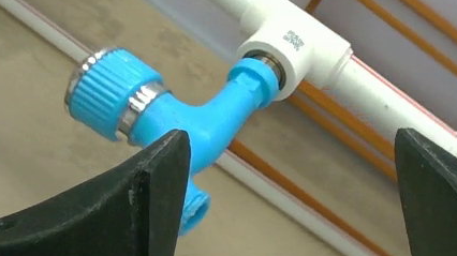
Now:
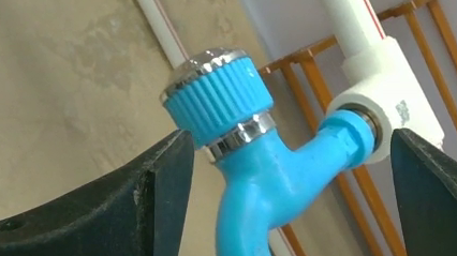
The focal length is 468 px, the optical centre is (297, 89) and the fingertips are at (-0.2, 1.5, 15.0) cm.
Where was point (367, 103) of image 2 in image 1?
[258, 45]
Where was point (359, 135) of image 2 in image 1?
[257, 73]
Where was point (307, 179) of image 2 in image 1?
[214, 121]
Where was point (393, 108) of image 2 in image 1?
[282, 40]
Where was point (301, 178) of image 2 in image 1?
[208, 122]
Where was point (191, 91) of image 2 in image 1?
[80, 92]
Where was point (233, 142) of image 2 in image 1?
[131, 116]
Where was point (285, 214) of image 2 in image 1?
[205, 158]
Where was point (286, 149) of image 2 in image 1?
[186, 105]
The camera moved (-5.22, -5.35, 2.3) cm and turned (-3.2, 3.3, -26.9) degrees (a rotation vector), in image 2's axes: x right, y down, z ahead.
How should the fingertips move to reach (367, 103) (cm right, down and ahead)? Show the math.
Match in image 1: (258, 45)
Lens distortion: small
With the camera's turn undone = (258, 45) rotated by (3.2, -3.3, 26.9) degrees = (262, 0)
Disparity in x = 262 - 367 = -105 px
Pixels from centre = 262 - 297 = -35 px
Depth = (focal length × move right - pixels from centre × move ahead) / disparity = (468 × (-5.22) - (-35) × 2.3) / (-105) = (-2442.96 - (-80.5)) / (-105) = -2362.46 / (-105) = 22.5 cm
Right of the camera = (x - centre x) × depth / focal length = (367 - 297) × 22.5 / 468 = 3.4 cm
Down from the camera = (y - centre y) × depth / focal length = (103 - 89) × 22.5 / 468 = 0.7 cm
From the fingertips = (right, down, depth) - fingertips = (3.4, 0.7, 22.5) - (-0.2, 1.5, 15.0) = (3.6, -0.8, 7.5) cm
Between the fingers? no
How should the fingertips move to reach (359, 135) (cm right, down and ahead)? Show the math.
Match in image 1: (257, 73)
Lens distortion: small
With the camera's turn undone = (257, 73) rotated by (3.2, -3.3, 26.9) degrees = (248, 25)
Disparity in x = 248 - 359 = -111 px
Pixels from centre = 248 - 297 = -49 px
Depth = (focal length × move right - pixels from centre × move ahead) / disparity = (468 × (-5.22) - (-49) × 2.3) / (-111) = (-2442.96 - (-112.7)) / (-111) = -2330.26 / (-111) = 21.0 cm
Right of the camera = (x - centre x) × depth / focal length = (359 - 297) × 21.0 / 468 = 2.8 cm
Down from the camera = (y - centre y) × depth / focal length = (135 - 89) × 21.0 / 468 = 2.1 cm
From the fingertips = (right, down, depth) - fingertips = (2.8, 2.1, 21.0) - (-0.2, 1.5, 15.0) = (3.0, 0.6, 6.0) cm
Between the fingers? no
